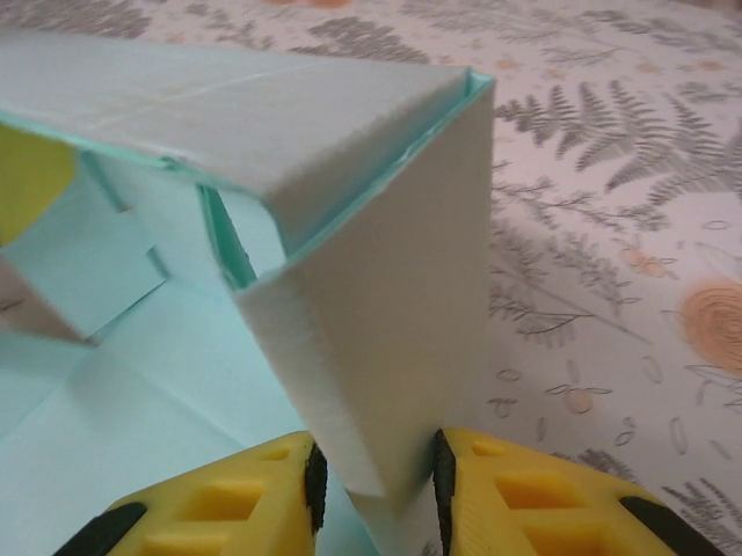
the paper box located at (299, 197) depth:
5.2 centimeters.
the paper box located at (299, 197) horizontal offset from tool tip:
1.0 centimeters left.
the paper box located at (299, 197) vert. offset from the tool axis, wrist cam:
5.8 centimeters up.
